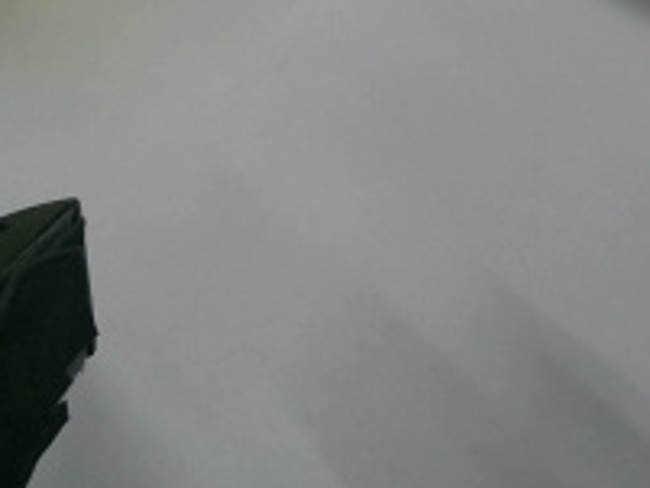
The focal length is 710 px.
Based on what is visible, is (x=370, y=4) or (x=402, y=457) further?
(x=370, y=4)

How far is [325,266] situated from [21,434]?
0.078 m

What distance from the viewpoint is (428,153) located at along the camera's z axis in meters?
0.154

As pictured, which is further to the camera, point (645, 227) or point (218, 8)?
point (218, 8)

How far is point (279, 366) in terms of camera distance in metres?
0.137

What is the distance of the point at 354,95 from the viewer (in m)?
0.164

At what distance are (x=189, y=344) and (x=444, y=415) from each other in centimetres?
5.1

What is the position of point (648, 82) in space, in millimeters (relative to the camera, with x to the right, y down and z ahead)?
(73, -37, 156)

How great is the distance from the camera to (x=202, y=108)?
0.548 feet

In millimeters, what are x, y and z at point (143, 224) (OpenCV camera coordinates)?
(-40, -4, 155)

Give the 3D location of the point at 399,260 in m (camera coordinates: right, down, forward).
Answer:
(0.015, 0.003, 0.144)

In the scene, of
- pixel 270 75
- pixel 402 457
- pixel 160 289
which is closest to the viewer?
pixel 402 457

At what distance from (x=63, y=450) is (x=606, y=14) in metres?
0.154

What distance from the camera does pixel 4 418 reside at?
0.074 meters

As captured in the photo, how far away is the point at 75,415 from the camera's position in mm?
138

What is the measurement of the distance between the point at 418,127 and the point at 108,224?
0.238 feet

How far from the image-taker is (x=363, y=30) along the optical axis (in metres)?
0.172

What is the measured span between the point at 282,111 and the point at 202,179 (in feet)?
0.082

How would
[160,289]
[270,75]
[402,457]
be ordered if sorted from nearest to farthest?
[402,457] < [160,289] < [270,75]

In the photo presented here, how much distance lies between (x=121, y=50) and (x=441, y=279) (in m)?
0.102

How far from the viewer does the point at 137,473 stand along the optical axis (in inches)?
5.19

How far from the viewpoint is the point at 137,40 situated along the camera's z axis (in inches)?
7.05
